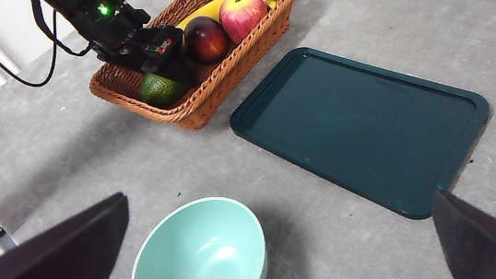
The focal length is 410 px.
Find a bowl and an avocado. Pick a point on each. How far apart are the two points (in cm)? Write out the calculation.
Bowl: at (199, 267), depth ≈ 40.1 cm
Avocado: at (162, 88), depth ≈ 54.3 cm
Offset across the image ≈ 19.3 cm
Depth offset = 54.3 - 40.1 = 14.2 cm
Total distance = sqrt(offset across the image^2 + depth offset^2) = sqrt(19.3^2 + 14.2^2) = 24.0 cm
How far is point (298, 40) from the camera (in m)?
0.61
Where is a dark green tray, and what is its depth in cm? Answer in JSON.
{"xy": [360, 124], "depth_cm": 47.0}
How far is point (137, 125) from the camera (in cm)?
57.4
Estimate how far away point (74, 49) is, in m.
0.77
